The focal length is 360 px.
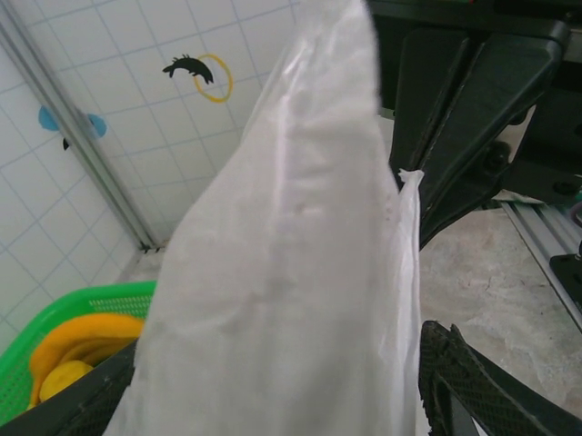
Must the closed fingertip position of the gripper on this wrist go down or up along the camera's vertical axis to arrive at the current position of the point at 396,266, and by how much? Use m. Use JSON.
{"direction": "up", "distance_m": 0.021}

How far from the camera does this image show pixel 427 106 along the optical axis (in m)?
0.109

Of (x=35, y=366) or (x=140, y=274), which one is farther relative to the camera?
(x=140, y=274)

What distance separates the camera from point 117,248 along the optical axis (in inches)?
29.82

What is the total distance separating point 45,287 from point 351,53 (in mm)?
644

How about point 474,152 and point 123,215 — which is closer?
point 474,152

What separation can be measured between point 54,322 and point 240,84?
18.67 inches

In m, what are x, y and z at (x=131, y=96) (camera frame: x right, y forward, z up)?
(-0.284, 0.633, 0.220)

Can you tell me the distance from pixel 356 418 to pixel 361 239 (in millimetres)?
46

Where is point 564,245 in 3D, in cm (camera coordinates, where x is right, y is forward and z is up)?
(39.5, 50.8, -3.7)

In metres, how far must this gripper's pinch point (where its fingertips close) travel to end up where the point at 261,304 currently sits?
0.014

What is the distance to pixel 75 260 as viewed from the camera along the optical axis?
0.648m

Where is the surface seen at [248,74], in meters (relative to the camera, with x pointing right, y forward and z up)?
(-0.069, 0.592, 0.241)

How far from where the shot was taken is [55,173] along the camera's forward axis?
24.78 inches

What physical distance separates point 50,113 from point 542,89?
0.745 metres

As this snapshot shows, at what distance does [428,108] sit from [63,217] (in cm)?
69.3

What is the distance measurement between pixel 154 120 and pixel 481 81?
649 mm

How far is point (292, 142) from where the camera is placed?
0.132 m

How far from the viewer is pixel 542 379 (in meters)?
0.376

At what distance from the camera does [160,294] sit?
10.3 cm

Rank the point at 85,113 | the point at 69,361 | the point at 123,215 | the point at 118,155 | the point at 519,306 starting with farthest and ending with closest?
the point at 123,215 → the point at 118,155 → the point at 85,113 → the point at 69,361 → the point at 519,306

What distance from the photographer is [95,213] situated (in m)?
0.708

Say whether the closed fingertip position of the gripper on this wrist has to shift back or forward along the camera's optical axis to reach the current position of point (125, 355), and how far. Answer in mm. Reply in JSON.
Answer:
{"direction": "back", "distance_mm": 20}

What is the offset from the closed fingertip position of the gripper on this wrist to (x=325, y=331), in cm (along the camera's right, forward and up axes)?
(0.8, 0.2, 0.3)

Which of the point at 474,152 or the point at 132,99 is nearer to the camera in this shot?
the point at 474,152

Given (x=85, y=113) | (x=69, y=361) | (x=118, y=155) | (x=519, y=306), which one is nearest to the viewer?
(x=519, y=306)

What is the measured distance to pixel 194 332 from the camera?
9.5 cm
